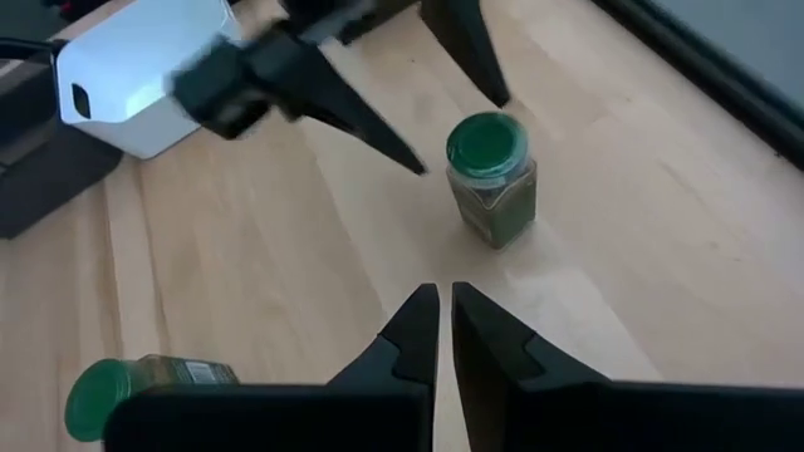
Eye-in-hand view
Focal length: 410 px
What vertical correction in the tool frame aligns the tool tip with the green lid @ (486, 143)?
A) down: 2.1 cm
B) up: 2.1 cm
B) up: 2.1 cm

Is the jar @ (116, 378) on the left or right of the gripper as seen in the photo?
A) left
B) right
A) left

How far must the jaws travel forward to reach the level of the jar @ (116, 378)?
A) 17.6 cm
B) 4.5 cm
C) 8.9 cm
C) 8.9 cm

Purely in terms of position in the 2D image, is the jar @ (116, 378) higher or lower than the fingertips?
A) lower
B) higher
A) lower

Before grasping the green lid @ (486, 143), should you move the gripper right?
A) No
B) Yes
B) Yes

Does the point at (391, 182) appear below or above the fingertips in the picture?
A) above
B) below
A) above

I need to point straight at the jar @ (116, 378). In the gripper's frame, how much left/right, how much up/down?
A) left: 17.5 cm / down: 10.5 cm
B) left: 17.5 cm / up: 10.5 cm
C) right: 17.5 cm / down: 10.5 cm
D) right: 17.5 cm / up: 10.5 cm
A) left: 17.5 cm / down: 10.5 cm

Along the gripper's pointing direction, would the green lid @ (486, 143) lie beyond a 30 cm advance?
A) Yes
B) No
B) No

